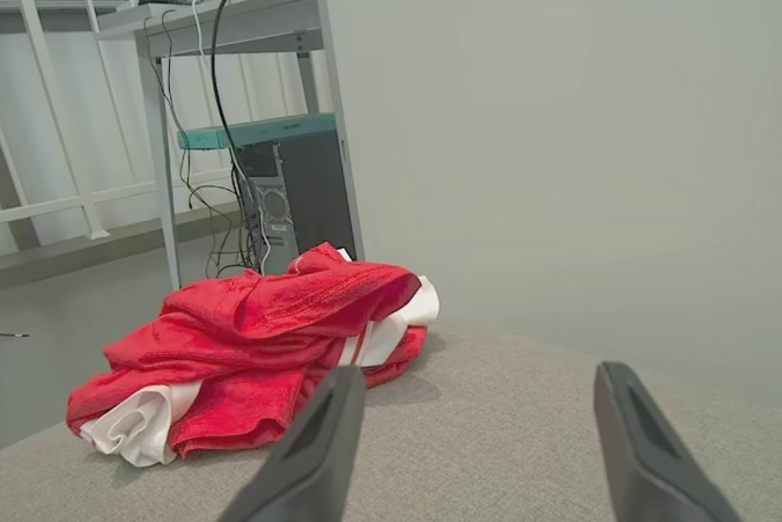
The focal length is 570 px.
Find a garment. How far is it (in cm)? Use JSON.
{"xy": [248, 335], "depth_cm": 37.1}
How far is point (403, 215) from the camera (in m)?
0.95
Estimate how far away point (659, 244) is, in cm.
68.3
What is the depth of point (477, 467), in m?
0.34
